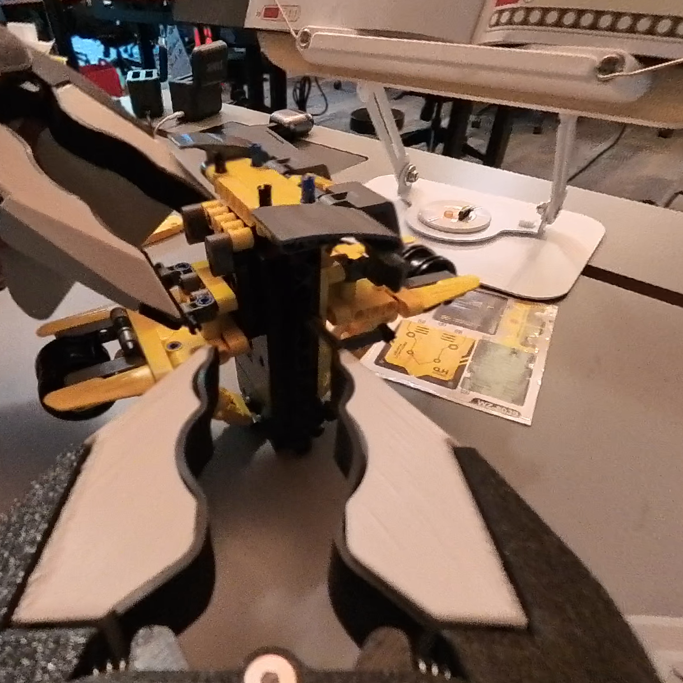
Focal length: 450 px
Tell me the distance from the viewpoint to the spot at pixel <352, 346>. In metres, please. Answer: That's 0.187 metres.
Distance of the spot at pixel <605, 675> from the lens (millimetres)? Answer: 57 millimetres, roughly.
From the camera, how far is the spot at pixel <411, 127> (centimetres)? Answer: Close to 323.4 centimetres.
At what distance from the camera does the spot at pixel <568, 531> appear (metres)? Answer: I'd say 0.206 metres.
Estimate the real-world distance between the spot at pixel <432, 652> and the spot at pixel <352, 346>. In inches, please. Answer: Somewhere around 5.2 inches.
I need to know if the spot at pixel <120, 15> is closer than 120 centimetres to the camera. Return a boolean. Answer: False
